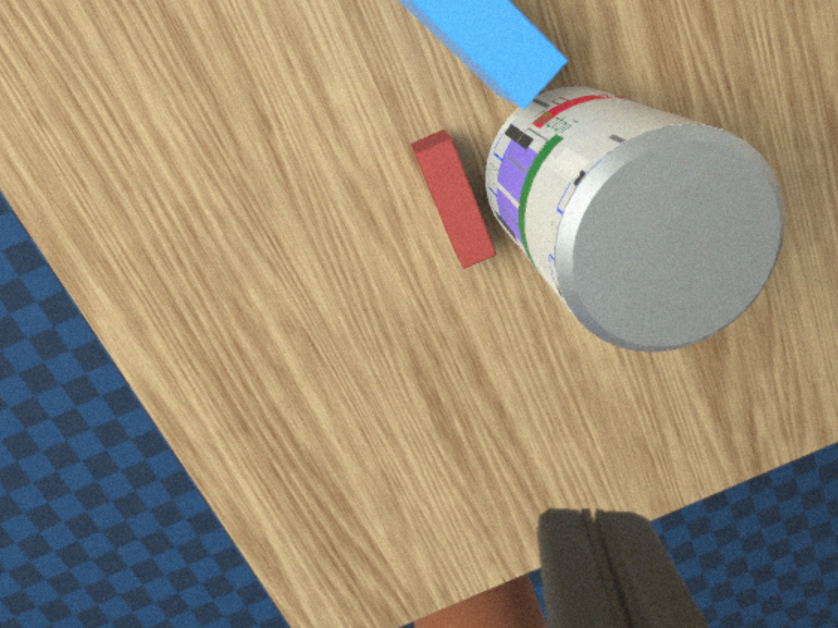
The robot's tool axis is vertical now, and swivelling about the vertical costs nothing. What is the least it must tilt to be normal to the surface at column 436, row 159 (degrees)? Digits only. 0
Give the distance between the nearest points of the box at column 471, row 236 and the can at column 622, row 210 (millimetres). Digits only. 7
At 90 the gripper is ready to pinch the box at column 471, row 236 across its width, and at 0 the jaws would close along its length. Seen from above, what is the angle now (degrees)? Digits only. 66
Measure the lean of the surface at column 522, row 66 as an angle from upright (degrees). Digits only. 90
